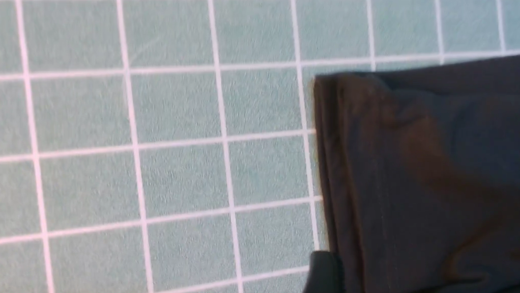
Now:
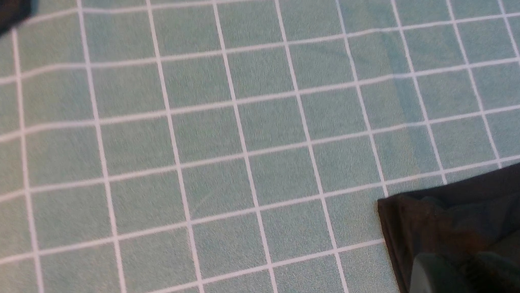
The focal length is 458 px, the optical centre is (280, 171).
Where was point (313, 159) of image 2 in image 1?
[294, 16]
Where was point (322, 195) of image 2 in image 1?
[298, 64]
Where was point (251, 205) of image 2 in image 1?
[209, 61]
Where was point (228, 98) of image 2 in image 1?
out of view
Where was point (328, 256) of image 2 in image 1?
[295, 137]
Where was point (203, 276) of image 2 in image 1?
[141, 140]
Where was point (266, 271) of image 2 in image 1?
[220, 144]
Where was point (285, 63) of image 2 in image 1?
out of view
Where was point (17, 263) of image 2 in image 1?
out of view
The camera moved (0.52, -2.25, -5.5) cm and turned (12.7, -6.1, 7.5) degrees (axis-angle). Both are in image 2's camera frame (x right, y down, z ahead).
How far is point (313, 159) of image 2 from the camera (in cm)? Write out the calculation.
Same point in image 1: (294, 16)
Lens distortion: small
Corrected for the turn = (294, 16) rotated by (-12.7, 6.1, -7.5) degrees = (328, 118)
Parallax in y = 118 - 159 = -41 px
Pixels from centre = 118 - 171 = -53 px
Depth = (focal length * move down - pixels from centre * move ahead) / parallax = (458 * (-2.25) - (-53) * (-5.5)) / (-41) = (-1030.5 - 291.5) / (-41) = -1322 / (-41) = 32.2 cm
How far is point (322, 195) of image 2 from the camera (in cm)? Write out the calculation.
Same point in image 1: (298, 64)
Lens distortion: small
Corrected for the turn = (298, 64) rotated by (-12.7, 6.1, -7.5) degrees = (339, 162)
Parallax in y = 162 - 195 = -33 px
Pixels from centre = 162 - 171 = -9 px
Depth = (focal length * move down - pixels from centre * move ahead) / parallax = (458 * (-2.25) - (-9) * (-5.5)) / (-33) = (-1030.5 - 49.5) / (-33) = -1080 / (-33) = 32.7 cm
